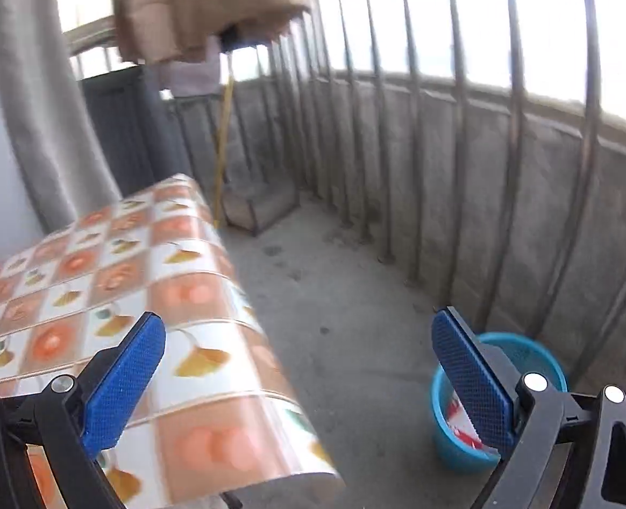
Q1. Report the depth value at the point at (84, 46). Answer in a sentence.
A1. The depth is 102.3 cm.

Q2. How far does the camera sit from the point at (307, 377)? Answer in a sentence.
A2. It's 79.1 cm away.

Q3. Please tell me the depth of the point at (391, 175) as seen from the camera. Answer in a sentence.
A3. Its depth is about 101.7 cm.

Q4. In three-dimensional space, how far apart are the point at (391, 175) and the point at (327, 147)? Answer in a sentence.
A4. They're about 42.6 cm apart.

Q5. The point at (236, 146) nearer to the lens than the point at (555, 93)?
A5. Nope

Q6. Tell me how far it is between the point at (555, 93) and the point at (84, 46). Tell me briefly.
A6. Estimated: 176.0 cm.

